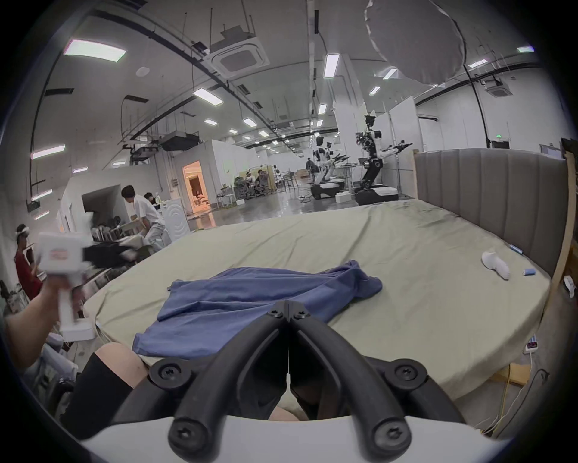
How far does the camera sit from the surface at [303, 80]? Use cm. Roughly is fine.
approximately 559 centimeters

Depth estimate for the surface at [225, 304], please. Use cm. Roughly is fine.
approximately 38 centimeters

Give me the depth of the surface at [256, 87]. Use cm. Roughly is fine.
approximately 572 centimeters

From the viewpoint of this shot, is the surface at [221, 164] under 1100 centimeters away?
yes

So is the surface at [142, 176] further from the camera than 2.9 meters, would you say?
yes

